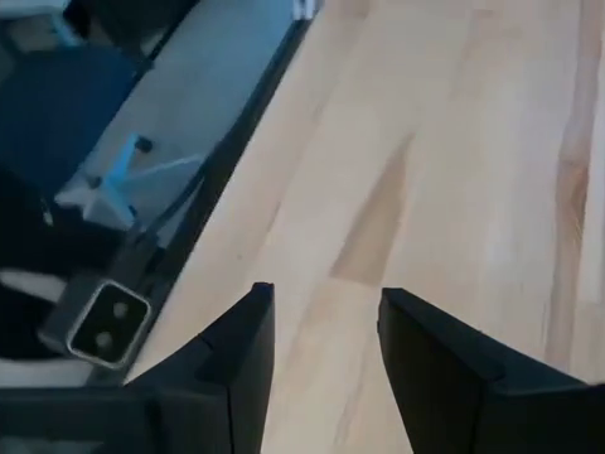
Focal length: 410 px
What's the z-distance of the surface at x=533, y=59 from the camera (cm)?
Around 28 cm

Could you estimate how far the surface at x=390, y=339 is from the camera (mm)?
Around 94 mm

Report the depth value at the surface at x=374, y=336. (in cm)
Around 22 cm

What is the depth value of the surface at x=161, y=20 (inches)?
Around 86 in

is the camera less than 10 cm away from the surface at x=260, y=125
Nope

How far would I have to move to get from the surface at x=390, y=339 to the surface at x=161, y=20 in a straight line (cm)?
Around 250 cm

